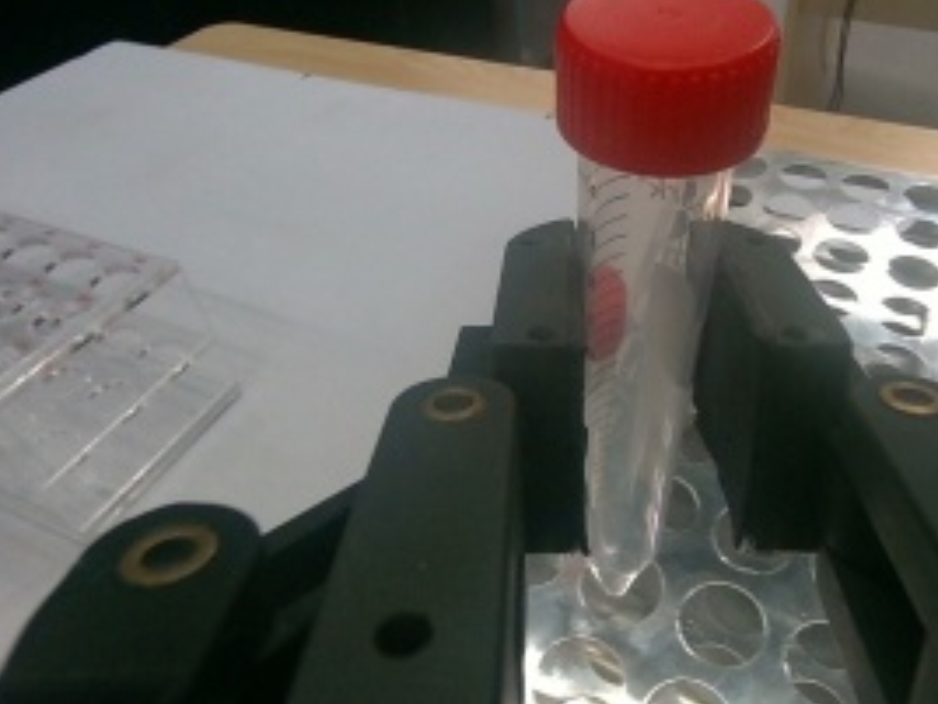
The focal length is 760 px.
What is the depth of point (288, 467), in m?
0.29
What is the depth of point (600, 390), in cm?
9.0
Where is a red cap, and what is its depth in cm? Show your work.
Pixel: (670, 40)
Edges: (558, 77), (771, 77)
Apparent span = 771 − 558 = 213 px
True span ≈ 1.8 cm
Distance = focal length × true span ÷ apparent span = 760 × 1.8 ÷ 213 = 6.4 cm
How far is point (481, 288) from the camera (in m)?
0.37
